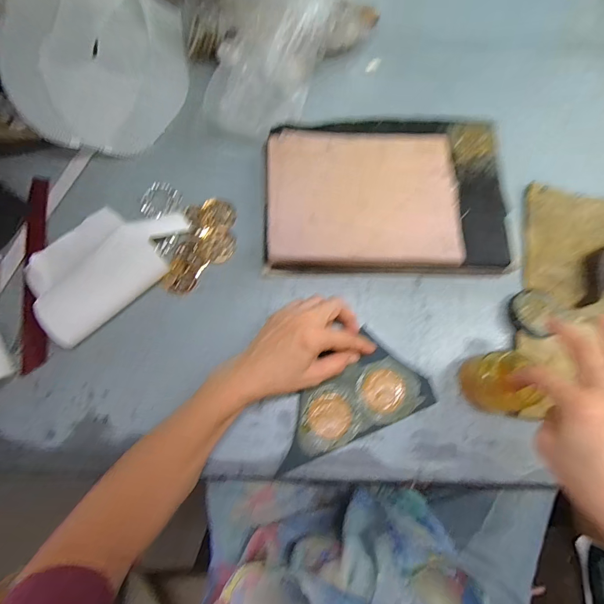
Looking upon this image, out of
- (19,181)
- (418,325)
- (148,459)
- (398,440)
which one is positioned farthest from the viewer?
(19,181)

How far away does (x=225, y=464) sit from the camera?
34.6 cm

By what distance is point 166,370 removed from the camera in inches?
14.86

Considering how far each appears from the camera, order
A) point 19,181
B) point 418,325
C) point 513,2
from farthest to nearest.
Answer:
point 513,2, point 19,181, point 418,325

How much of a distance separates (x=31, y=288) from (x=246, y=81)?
37.2 cm

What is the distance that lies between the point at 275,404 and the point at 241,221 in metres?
0.235

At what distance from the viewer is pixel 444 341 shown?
0.384 m

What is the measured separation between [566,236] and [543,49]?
361 mm

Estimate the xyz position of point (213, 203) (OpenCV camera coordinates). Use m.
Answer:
(-0.117, -0.130, 0.426)

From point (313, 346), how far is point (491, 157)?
331 mm

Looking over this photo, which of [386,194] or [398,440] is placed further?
[386,194]

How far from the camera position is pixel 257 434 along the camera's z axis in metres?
0.356

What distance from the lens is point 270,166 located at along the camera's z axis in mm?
396

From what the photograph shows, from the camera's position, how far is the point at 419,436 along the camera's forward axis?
355 millimetres

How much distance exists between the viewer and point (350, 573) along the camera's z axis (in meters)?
0.335

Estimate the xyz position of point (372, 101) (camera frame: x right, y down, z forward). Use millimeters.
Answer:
(114, -327, 524)

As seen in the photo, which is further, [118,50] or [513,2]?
[513,2]

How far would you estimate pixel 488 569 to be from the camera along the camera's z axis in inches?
16.45

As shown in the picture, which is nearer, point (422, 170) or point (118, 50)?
point (422, 170)

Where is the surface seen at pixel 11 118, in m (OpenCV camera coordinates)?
(-0.403, -0.255, 0.447)

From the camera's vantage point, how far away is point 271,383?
31.7 centimetres

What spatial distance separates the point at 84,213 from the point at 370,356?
0.411 metres

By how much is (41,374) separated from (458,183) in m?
0.534
